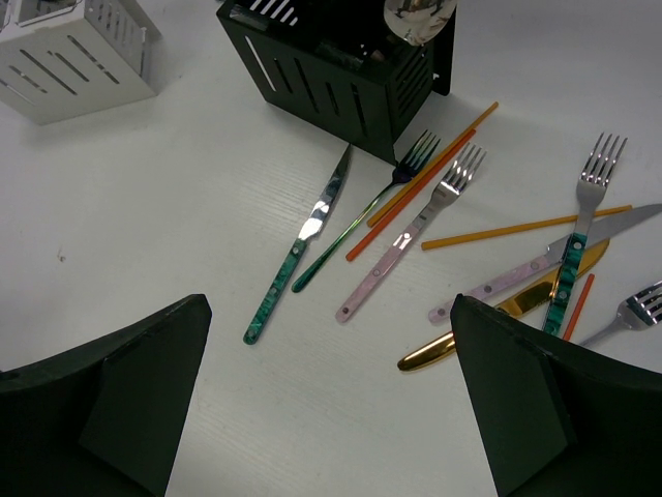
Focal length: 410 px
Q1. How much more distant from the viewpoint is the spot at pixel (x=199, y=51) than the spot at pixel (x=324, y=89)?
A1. 17.4 centimeters.

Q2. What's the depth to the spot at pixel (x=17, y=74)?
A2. 47.6 centimeters.

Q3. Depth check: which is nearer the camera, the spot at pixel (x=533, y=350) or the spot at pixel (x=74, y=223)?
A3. The spot at pixel (x=533, y=350).

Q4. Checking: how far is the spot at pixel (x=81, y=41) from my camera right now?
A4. 44.4 centimeters.

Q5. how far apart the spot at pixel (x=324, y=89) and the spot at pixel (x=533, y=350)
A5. 33.0 centimeters.

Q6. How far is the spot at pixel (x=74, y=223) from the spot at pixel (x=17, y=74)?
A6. 18.5 centimeters.

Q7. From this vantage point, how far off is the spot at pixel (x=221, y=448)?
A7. 37.0 centimeters.

